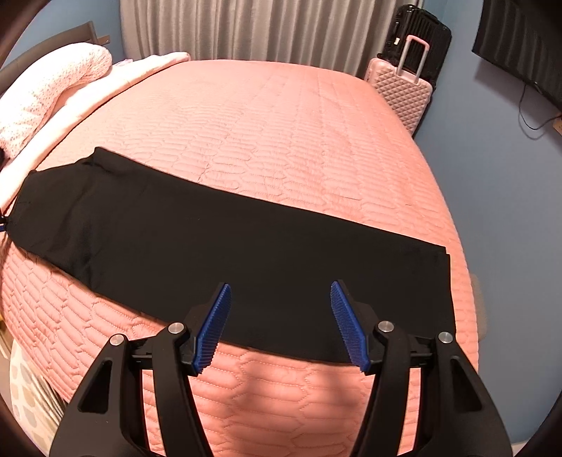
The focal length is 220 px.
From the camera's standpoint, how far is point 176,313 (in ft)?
0.675

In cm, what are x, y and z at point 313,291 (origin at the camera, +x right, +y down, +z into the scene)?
(3.7, 7.0, 24.3)

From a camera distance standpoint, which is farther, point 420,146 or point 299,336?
point 420,146

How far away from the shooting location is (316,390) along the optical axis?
0.595 ft

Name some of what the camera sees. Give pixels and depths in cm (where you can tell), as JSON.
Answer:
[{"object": "curtain", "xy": [246, 31]}, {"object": "pink bed", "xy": [281, 141], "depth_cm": 42.1}, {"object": "pink suitcase", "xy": [404, 88], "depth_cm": 97.6}, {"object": "black pants", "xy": [225, 253], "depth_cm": 25.5}]

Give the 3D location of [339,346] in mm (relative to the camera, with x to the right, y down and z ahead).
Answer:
(64, 128, 209)

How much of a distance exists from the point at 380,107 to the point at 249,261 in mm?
796

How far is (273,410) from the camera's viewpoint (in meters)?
0.164

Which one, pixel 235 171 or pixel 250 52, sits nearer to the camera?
pixel 235 171

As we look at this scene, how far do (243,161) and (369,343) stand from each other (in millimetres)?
357

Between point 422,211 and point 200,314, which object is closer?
point 200,314

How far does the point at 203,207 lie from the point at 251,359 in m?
0.205

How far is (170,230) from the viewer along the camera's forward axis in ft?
0.853

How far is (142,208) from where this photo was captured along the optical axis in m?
0.273

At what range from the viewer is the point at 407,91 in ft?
3.230

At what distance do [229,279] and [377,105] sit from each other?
2.755 ft

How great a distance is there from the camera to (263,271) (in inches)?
9.81

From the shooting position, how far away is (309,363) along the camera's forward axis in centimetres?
19.9
